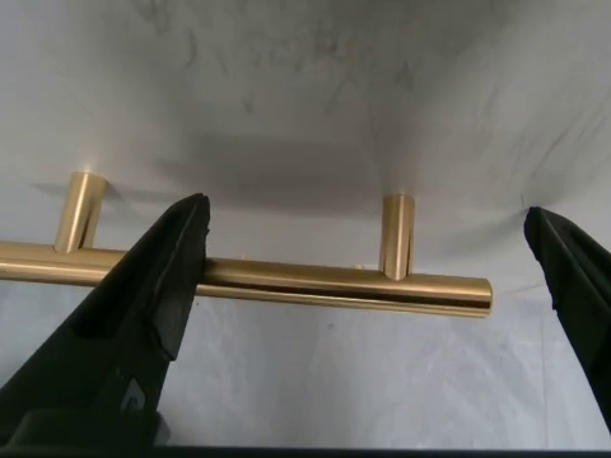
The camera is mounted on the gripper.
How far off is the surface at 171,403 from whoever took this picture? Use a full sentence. Looking through the camera, the surface at 171,403 is about 52.2 cm away.
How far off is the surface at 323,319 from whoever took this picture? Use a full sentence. Looking through the camera, the surface at 323,319 is about 53.7 cm away.
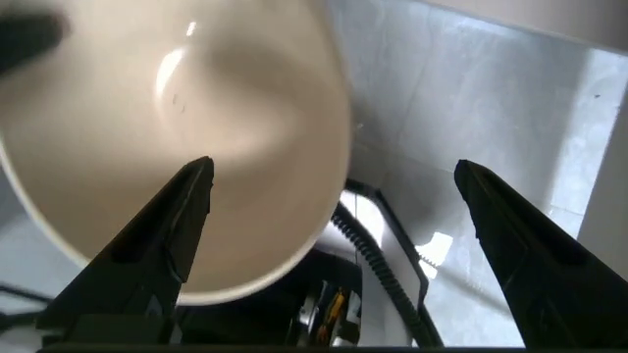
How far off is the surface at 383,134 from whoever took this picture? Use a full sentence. Looking through the camera, the surface at 383,134 is about 64.3 cm away.
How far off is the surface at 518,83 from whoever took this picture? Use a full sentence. Looking through the camera, the surface at 518,83 is about 57.9 cm away.
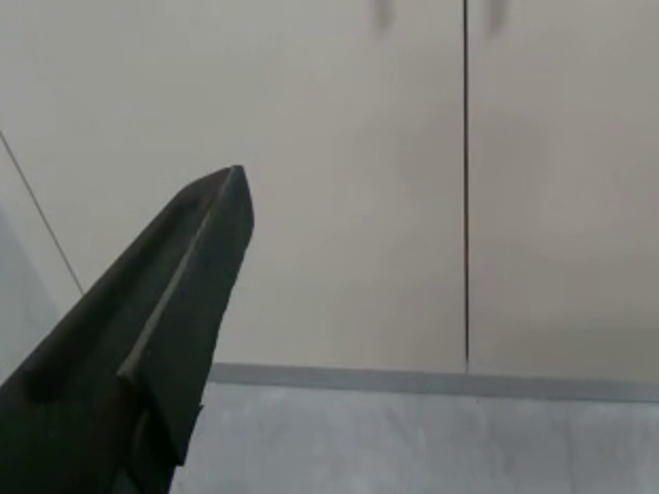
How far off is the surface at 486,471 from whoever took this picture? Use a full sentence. Looking through the camera, the surface at 486,471 is about 79.1 cm away.
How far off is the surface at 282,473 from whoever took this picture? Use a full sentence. Looking through the camera, the surface at 282,473 is about 84.0 cm away.
